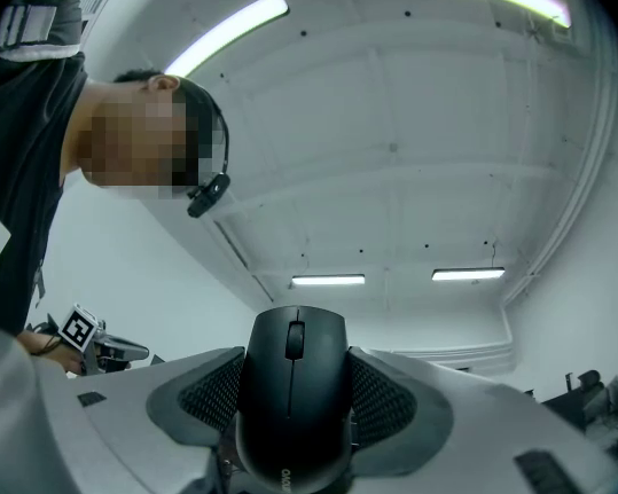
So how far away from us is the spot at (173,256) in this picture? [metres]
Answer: 2.021 m.
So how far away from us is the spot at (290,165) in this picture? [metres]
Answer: 2.242 m.
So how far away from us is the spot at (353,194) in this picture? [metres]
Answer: 2.358 m.
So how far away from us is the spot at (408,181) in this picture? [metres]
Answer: 2.059 m.
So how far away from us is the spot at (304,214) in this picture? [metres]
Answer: 2.746 m.
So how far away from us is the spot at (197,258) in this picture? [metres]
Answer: 2.479 m.
